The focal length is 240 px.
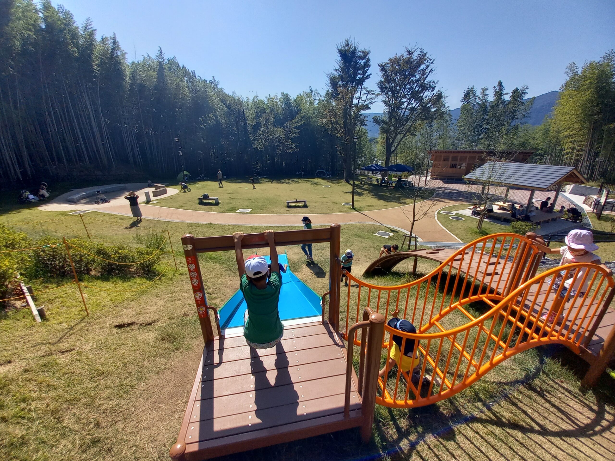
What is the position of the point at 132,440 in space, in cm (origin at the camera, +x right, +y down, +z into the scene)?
(-206, 247, 285)

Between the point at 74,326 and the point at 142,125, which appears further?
the point at 142,125

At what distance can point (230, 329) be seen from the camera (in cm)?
394

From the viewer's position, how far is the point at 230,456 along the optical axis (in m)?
2.74

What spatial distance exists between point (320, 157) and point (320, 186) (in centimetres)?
1762

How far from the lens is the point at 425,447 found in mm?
2713

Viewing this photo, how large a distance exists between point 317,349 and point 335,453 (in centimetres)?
110

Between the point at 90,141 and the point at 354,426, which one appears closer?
the point at 354,426

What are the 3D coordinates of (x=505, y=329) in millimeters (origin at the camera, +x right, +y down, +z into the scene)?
(3778, 1890, 4637)

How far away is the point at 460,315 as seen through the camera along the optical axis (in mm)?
5000

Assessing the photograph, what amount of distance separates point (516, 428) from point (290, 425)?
8.91 ft

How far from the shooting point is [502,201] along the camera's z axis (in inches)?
778

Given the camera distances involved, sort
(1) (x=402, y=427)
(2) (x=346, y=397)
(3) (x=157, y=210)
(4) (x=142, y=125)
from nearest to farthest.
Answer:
1. (2) (x=346, y=397)
2. (1) (x=402, y=427)
3. (3) (x=157, y=210)
4. (4) (x=142, y=125)

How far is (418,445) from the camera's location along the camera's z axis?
108 inches

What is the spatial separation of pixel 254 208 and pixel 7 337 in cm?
1386

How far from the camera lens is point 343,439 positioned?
9.25ft

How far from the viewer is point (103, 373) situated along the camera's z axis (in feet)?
11.9

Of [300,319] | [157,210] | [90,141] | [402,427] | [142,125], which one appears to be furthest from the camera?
[142,125]

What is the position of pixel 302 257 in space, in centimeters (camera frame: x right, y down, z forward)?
(-20, 108, 958)

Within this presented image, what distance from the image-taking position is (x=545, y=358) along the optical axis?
12.5ft

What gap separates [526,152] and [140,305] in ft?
134

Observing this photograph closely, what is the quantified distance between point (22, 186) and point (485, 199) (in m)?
33.8

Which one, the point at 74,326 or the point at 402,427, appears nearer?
the point at 402,427
